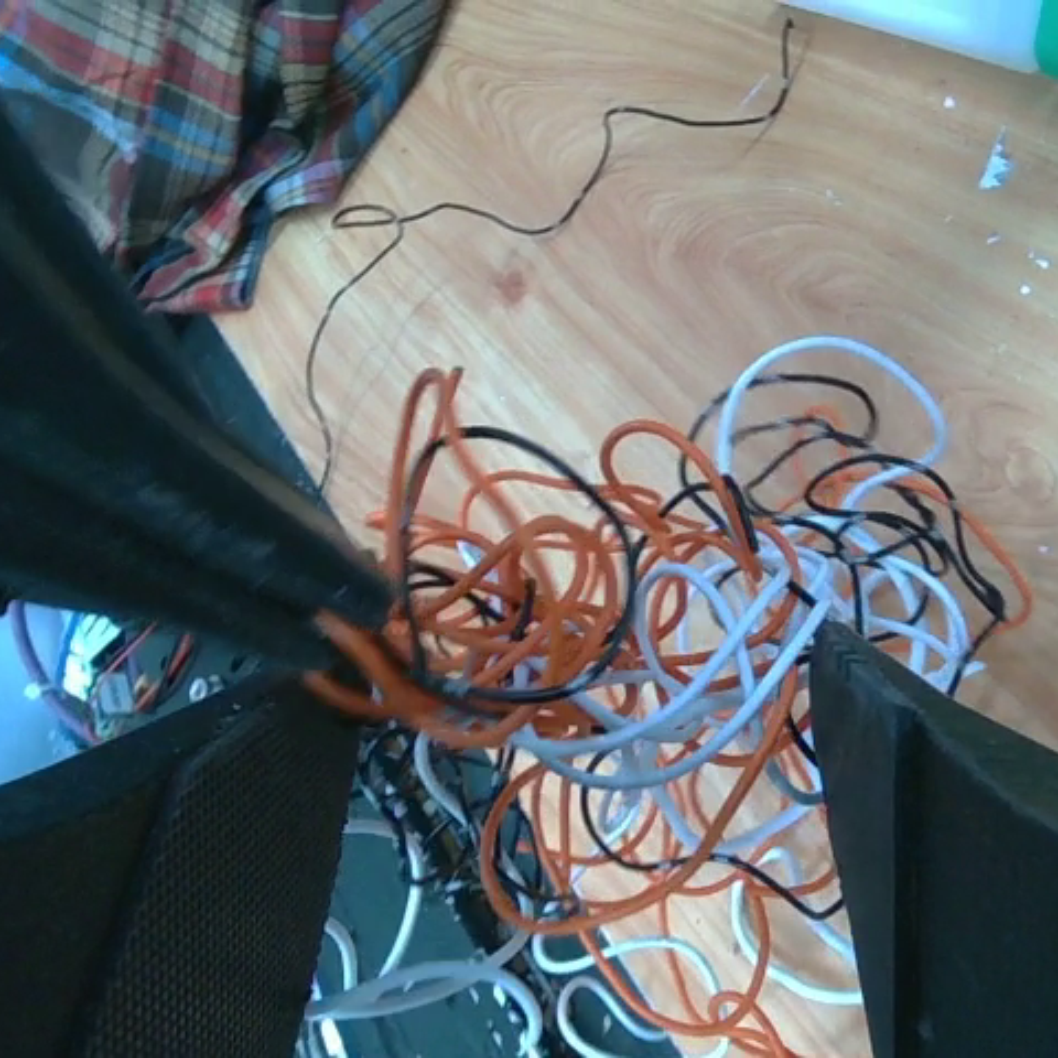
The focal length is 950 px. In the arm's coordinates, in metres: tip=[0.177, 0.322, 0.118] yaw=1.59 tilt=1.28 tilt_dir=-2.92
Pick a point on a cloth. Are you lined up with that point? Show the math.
Cloth: pixel (201, 109)
Going straight down, the gripper lands at: (856, 728)
Gap right in the image ≈ -0.261 m
Gap up in the image ≈ 0.287 m
Image right, in the arm's axes = (cos(yaw), sin(yaw)) = (cos(1.59), sin(1.59)) = (-0.019, 1.000)
Image up, in the arm's axes = (-sin(yaw), cos(yaw)) = (-1.000, -0.019)
Move = gap right × image right + gap up × image up = -0.261 × (-0.019, 1.000) + 0.287 × (-1.000, -0.019) = (-0.282, -0.266) m
Goal = tip + move = (0.177, 0.322) + (-0.282, -0.266) = (-0.105, 0.056) m
Distance to move = √((-0.282)² + (-0.266)²) = 0.388 m
Lined up (within 0.02 m)? 0.388 ≥ 0.02, so no
